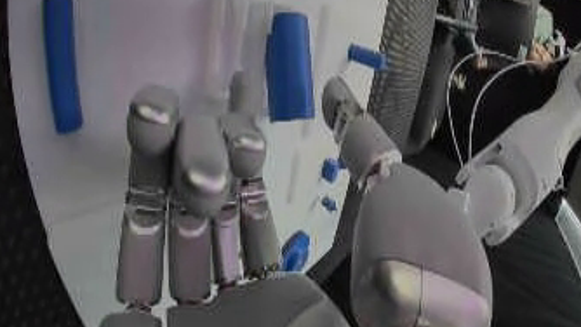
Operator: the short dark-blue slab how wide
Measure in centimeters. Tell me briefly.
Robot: 2.9 cm or so.
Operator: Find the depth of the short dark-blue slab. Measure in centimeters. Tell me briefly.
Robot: I'd estimate 15.0 cm.
